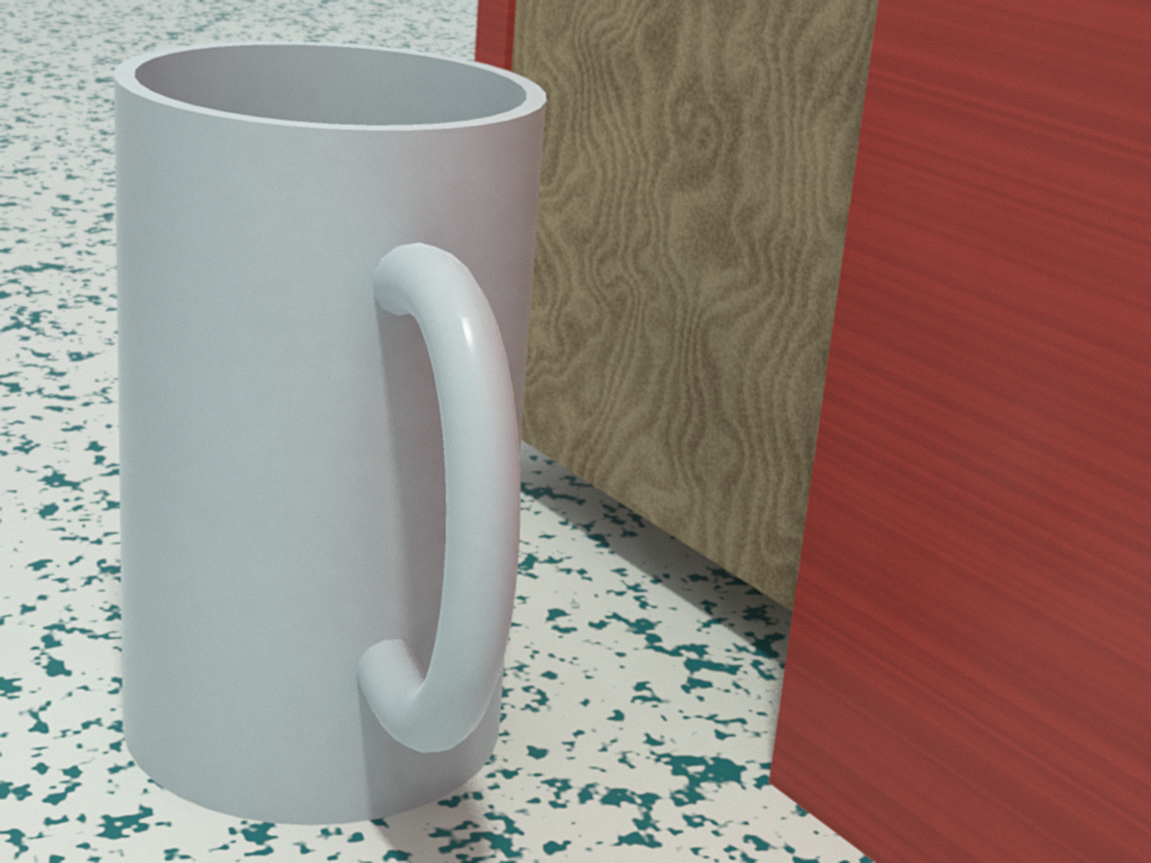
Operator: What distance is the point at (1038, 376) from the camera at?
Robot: 250 mm.
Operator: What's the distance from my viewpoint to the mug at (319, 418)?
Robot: 265 mm.
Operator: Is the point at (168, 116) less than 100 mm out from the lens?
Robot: No.
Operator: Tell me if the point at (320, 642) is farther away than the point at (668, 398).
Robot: No.
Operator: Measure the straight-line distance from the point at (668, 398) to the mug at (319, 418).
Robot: 112 mm.
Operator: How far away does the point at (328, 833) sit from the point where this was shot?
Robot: 289 mm.
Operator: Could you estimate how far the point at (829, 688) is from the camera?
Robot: 297 mm.
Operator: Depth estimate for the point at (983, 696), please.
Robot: 268 mm.
